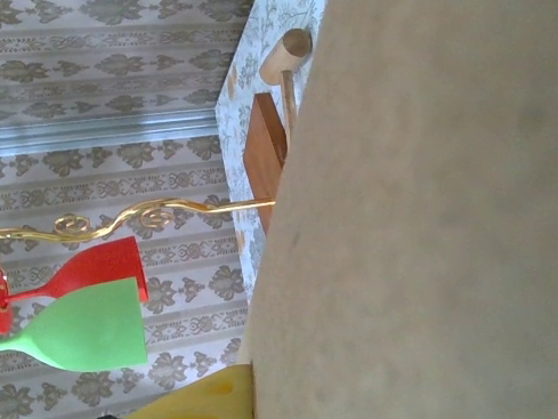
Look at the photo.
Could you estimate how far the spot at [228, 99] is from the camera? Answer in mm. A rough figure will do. 705mm
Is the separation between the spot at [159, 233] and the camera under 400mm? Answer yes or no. No
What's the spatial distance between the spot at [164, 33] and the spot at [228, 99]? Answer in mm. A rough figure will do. 157mm
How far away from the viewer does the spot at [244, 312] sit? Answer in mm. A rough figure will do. 855mm
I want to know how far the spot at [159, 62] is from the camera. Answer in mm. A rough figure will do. 650mm
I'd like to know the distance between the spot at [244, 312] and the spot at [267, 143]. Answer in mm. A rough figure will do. 465mm
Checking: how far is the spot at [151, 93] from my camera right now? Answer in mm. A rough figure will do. 749mm
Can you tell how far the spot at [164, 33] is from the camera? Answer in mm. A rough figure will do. 576mm
